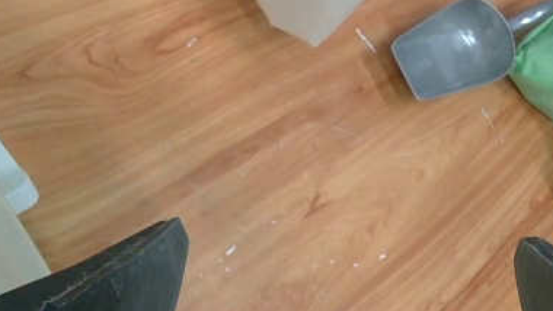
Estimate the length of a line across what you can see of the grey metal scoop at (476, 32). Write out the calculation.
Physical size ≈ 8.0 cm
Opposite edges: (460, 0), (499, 77)
Size in the image = √((499 − 460)² + (77 − 0)²) = 86 px
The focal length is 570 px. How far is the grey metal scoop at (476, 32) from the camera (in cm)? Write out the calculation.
Depth = focal length × physical size / size in the image = 570 × 8.0 / 86 = 53.0 cm
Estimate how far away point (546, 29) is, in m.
0.589
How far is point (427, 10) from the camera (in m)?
0.547
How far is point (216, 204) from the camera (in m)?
0.393
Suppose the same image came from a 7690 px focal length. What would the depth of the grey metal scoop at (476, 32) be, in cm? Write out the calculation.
Depth = focal length × physical size / size in the image = 7690 × 8.0 / 86 = 715.3 cm
